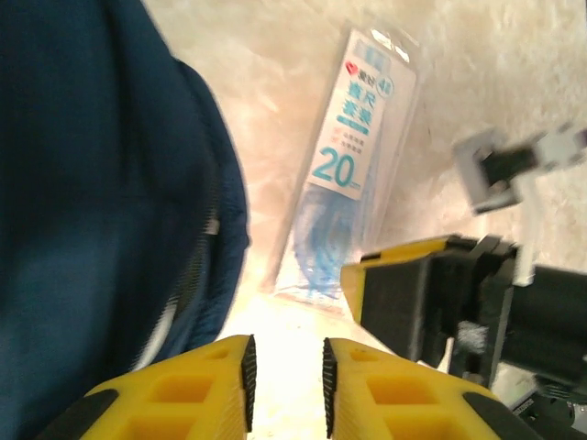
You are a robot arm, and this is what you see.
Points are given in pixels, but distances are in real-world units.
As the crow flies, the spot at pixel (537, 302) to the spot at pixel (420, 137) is one hundred ninety-two millimetres.
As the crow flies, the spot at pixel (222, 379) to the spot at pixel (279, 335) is two hundred six millimetres.
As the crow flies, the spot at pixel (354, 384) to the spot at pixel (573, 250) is five hundred thirty-four millimetres.
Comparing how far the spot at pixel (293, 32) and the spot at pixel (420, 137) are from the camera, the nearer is the spot at pixel (293, 32).
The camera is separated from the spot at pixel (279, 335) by two hundred sixty-eight millimetres.
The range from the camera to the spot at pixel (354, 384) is sixty-seven millimetres.
